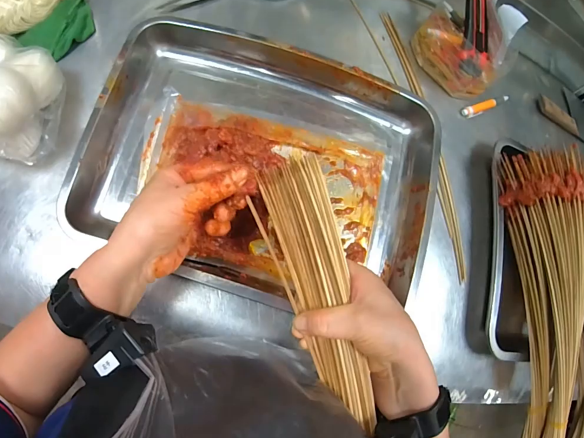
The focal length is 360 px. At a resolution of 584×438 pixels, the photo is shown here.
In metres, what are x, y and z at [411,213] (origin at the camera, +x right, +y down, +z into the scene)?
(0.142, -0.009, 0.414)

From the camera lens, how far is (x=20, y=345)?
0.210 meters

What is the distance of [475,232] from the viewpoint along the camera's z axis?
0.465 metres

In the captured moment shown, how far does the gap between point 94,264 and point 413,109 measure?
41.7 cm

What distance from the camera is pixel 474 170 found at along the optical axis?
485mm

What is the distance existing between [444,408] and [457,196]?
28.8 centimetres

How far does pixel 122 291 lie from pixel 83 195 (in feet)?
0.495

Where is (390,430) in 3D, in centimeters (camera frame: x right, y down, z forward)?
(8.9, 15.8, 24.6)

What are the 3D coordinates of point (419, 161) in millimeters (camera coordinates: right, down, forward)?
(162, -73, 430)

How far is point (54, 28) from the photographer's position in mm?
374

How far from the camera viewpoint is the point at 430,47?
0.454 meters

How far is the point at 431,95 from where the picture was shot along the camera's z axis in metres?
0.494

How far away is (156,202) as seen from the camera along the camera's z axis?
0.251 meters

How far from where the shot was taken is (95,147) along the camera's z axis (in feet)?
1.140

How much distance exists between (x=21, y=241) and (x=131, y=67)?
0.817 feet

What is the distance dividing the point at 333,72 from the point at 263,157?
0.482ft

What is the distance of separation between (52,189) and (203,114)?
20.5 cm

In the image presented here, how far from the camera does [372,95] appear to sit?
0.436 m
